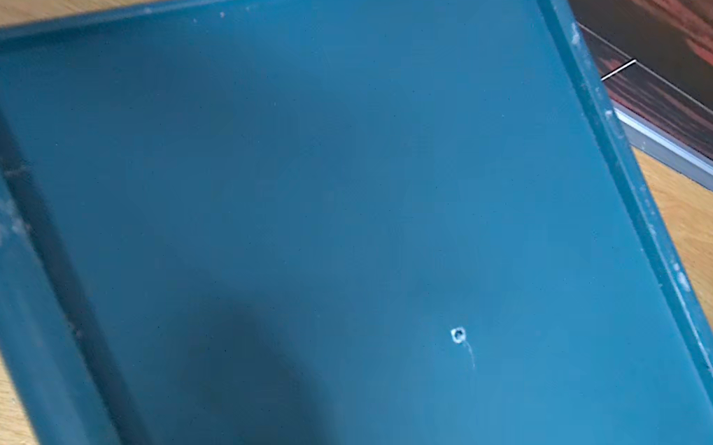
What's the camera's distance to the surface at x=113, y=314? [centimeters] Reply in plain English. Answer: From the lens, the surface at x=113, y=314 is about 9.6 cm away.
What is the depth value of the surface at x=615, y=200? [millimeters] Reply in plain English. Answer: The range from the camera to the surface at x=615, y=200 is 165 mm.
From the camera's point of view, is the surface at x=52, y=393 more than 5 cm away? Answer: Yes
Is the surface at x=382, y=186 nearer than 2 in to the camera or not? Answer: No
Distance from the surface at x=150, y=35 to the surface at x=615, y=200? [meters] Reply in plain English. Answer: Measured in 3D, the distance from the surface at x=615, y=200 to the surface at x=150, y=35 is 0.152 m.
